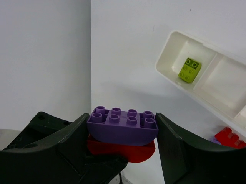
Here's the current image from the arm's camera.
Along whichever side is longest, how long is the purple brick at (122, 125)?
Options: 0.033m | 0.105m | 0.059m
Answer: 0.059m
